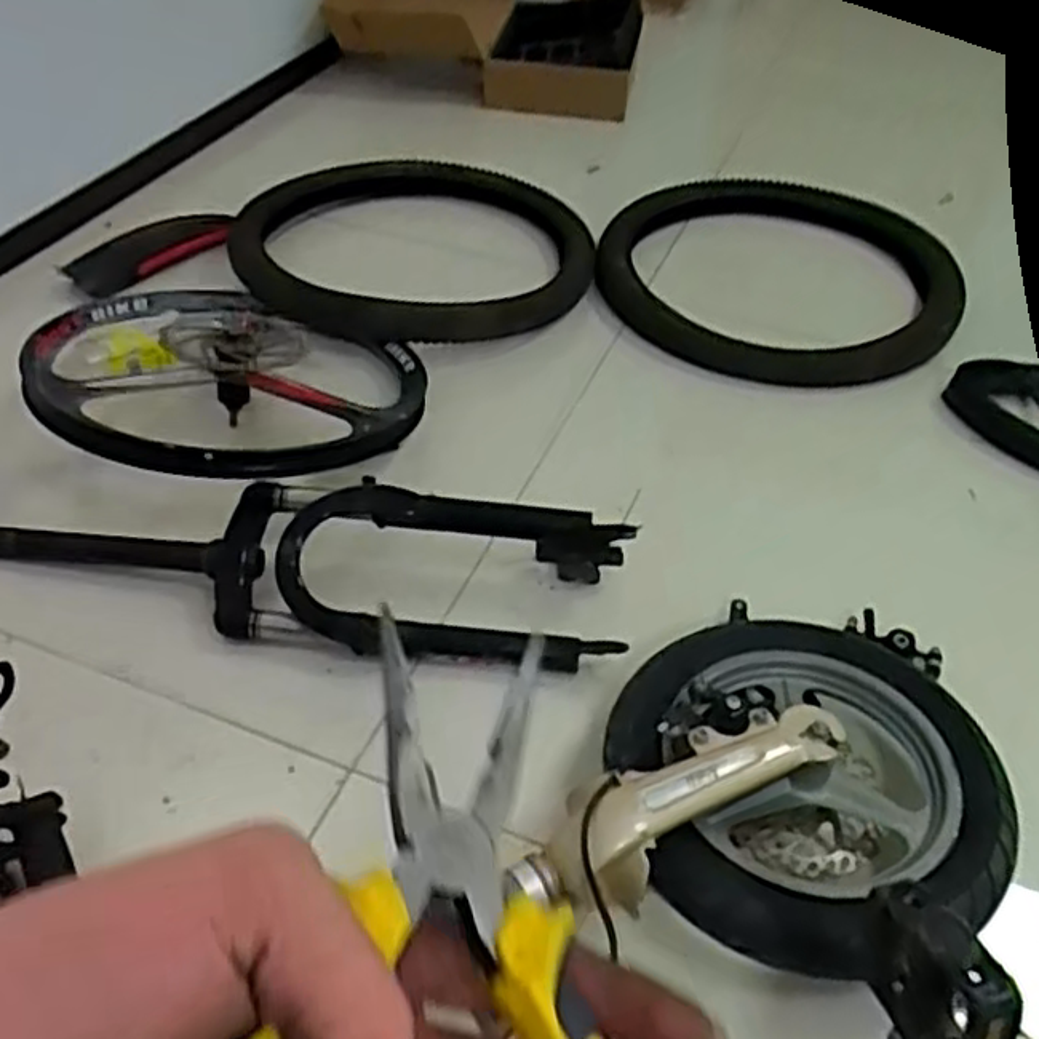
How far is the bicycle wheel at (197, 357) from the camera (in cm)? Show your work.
Edge pixels: (20, 383), (426, 383)
True span ≈ 42.9 cm
Apparent span = 426 - 20 = 406 px
Focal length ≈ 990 px
Distance from the camera = focal length × true span / apparent span = 990 × 42.9 / 406 = 104.6 cm
